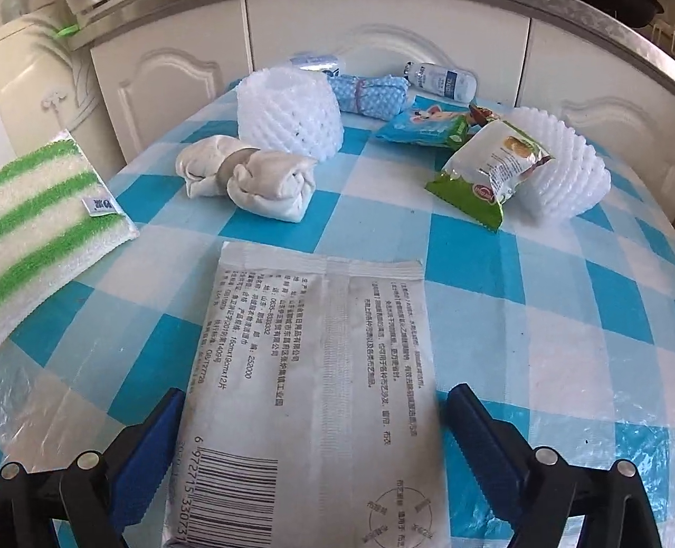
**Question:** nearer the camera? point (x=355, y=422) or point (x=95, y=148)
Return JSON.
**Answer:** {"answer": "point (x=355, y=422)"}

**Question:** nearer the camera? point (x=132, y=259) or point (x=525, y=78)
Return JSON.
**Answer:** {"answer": "point (x=132, y=259)"}

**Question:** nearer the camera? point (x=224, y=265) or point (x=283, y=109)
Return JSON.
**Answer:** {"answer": "point (x=224, y=265)"}

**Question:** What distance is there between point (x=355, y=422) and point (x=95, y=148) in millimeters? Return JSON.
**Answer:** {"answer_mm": 897}

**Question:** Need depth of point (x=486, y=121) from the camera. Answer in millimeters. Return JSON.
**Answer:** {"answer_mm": 232}

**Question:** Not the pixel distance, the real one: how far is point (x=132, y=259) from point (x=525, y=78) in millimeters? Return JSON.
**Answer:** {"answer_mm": 513}

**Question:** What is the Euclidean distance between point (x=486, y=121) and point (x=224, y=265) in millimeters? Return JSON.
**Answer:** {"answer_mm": 235}

